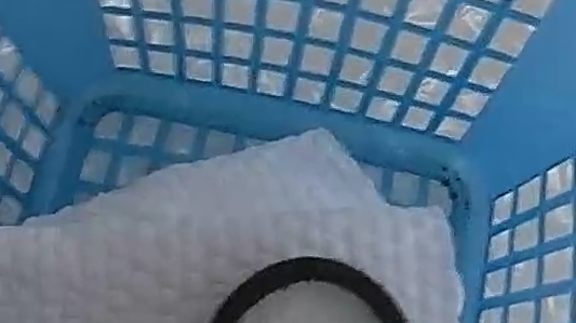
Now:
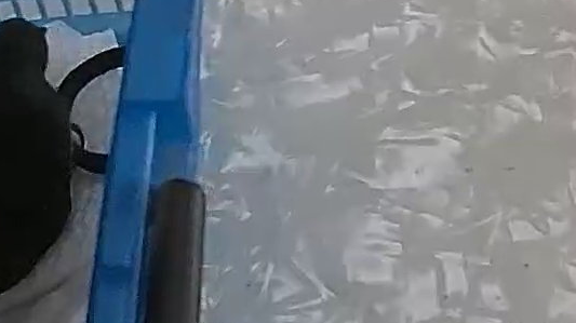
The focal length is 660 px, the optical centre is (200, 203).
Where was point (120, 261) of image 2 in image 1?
moved
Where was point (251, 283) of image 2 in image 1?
out of view
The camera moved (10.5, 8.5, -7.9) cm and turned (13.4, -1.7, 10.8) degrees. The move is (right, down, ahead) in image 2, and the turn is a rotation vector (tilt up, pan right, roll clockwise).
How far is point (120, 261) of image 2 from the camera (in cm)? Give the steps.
Match in image 1: it moved, so can't triangulate
Depth by eye ≈ 8.3 cm
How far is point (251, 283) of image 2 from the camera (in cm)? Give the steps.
Match in image 1: out of view, so can't triangulate
Depth by eye ≈ 22.7 cm
